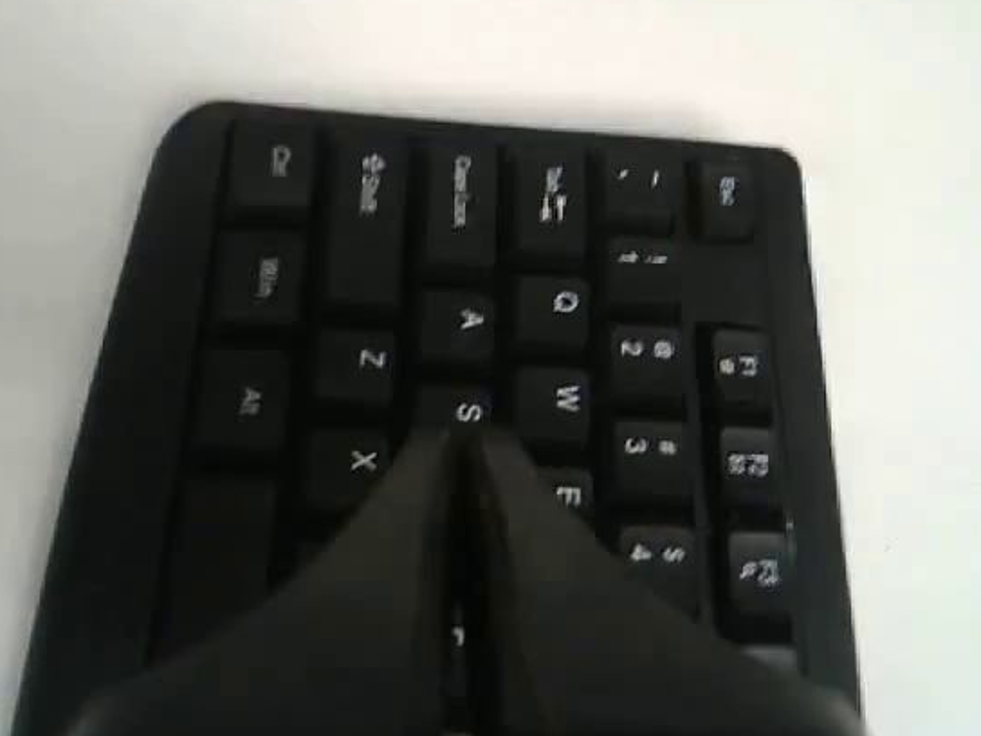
What tool-frame translation puts the tip on the keyboard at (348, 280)?
Go 2 cm to the left, 1 cm up and 6 cm forward.
